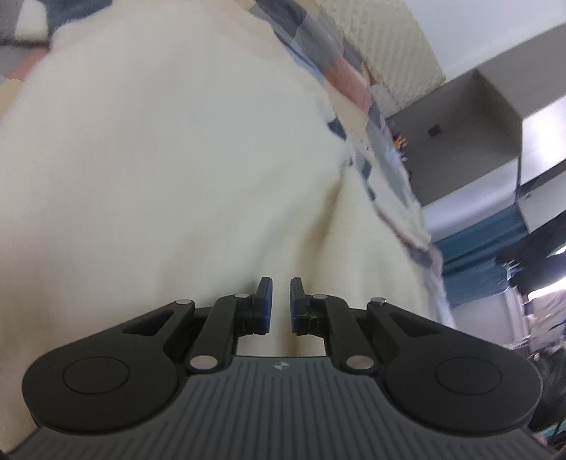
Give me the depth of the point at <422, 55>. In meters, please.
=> about 1.043 meters
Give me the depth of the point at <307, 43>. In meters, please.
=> about 0.694 meters
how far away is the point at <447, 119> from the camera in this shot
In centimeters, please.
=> about 141.8 centimeters
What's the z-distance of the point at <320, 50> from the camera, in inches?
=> about 28.3 inches
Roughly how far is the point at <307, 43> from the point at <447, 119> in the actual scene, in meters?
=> about 1.247 meters
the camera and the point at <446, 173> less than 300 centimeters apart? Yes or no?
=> yes
